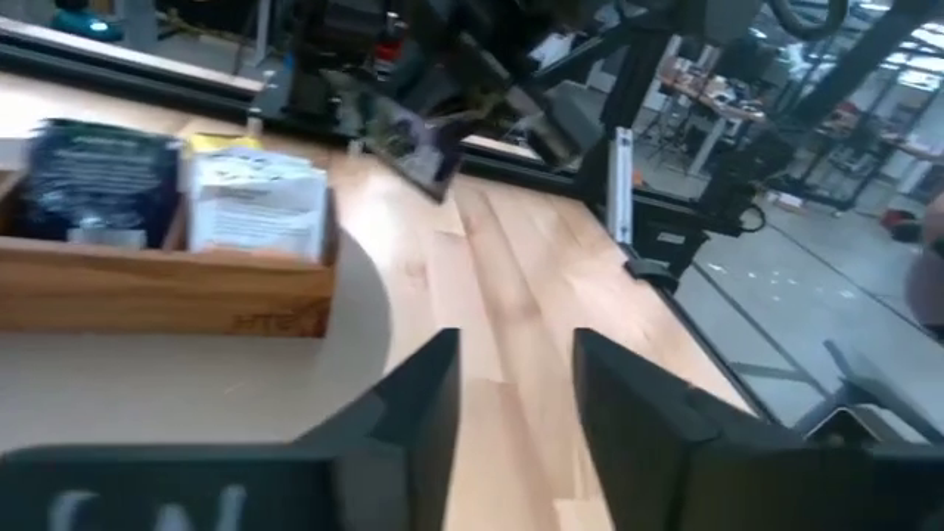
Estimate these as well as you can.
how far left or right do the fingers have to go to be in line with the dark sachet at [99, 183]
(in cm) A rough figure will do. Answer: left 21 cm
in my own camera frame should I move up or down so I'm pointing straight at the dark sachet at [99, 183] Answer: up
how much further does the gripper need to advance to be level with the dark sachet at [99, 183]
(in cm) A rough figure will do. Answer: ~15 cm
